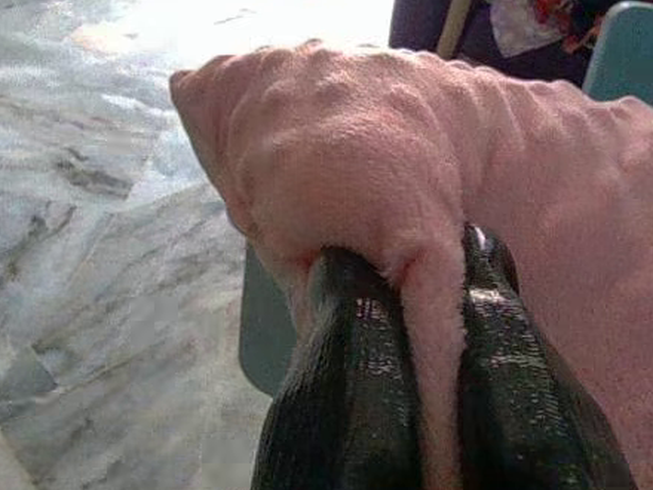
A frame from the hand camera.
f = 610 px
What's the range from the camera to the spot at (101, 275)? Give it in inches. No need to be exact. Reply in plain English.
47in.
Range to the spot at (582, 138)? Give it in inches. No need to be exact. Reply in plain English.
Close to 5in.
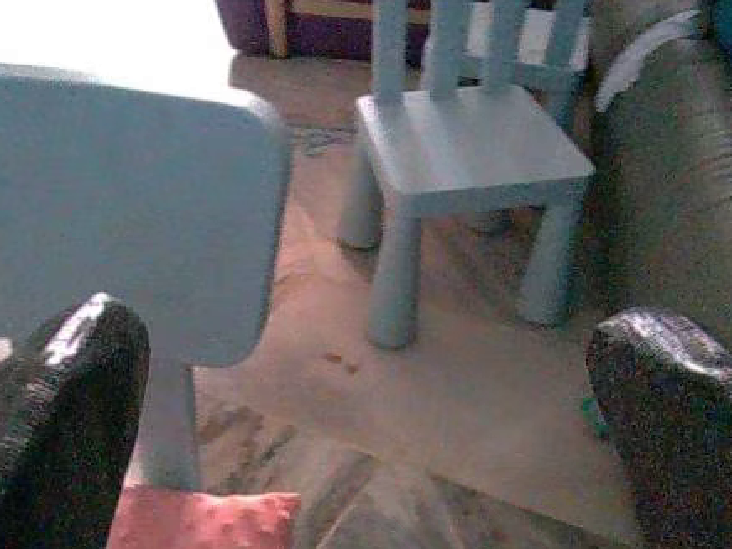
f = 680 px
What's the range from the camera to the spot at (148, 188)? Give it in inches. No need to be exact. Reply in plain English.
16in.
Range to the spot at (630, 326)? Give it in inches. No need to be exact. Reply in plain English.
Close to 4in.
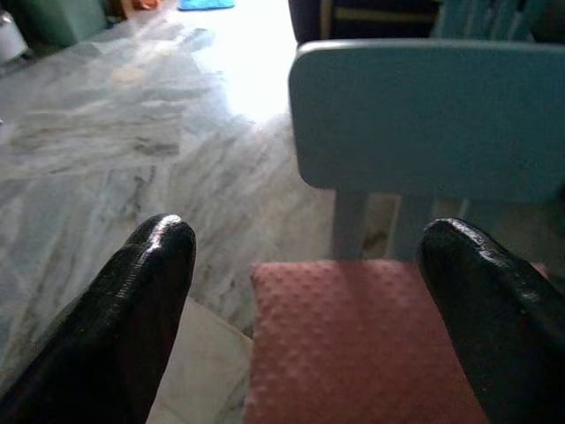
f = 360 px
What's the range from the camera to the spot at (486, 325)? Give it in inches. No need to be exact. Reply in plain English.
3in.
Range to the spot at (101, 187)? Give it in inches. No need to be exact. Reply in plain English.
Close to 49in.
